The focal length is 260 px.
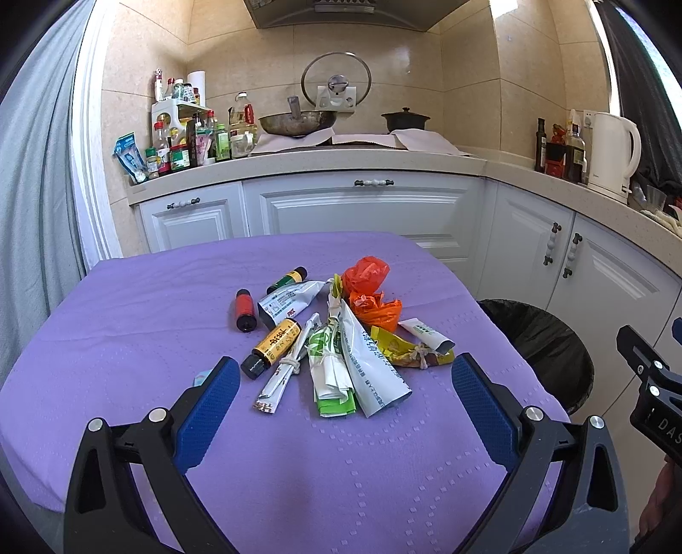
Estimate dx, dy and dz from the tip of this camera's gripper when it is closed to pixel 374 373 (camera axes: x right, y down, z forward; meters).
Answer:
(0.024, 0.033, 0.064)

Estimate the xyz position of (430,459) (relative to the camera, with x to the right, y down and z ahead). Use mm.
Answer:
(61, 123, 149)

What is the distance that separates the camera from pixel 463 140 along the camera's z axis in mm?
1000

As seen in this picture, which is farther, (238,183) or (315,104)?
(315,104)

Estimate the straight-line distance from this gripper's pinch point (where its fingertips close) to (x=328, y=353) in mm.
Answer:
82

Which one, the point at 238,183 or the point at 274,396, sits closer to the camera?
the point at 274,396

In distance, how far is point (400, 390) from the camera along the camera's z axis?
0.185 meters

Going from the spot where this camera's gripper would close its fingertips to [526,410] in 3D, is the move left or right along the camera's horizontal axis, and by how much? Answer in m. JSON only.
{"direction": "right", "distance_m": 0.061}

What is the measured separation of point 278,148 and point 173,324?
0.654 m

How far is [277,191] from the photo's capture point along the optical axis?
718 mm

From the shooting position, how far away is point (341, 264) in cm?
41.8

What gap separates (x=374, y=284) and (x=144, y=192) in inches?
32.31

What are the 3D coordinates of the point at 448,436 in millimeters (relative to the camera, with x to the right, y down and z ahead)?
(79, 114, 163)

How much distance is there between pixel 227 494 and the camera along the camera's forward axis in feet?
0.403

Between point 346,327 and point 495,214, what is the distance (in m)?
0.794

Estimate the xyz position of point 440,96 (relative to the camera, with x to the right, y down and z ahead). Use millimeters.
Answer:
(510, -1005, 1049)

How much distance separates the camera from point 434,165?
0.716 meters

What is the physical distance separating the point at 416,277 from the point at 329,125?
2.550 ft

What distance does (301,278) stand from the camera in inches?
13.99

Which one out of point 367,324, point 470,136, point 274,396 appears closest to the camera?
point 274,396

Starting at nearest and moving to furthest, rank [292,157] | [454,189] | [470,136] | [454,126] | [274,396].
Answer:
[274,396], [292,157], [454,189], [470,136], [454,126]

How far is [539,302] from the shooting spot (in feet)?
1.958

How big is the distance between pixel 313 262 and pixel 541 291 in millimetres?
629

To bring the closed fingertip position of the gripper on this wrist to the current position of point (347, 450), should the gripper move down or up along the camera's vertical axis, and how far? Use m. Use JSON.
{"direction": "down", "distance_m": 0.082}

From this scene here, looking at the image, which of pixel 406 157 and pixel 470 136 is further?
pixel 470 136

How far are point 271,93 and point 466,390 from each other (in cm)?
137.0

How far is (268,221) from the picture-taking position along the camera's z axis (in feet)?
2.514
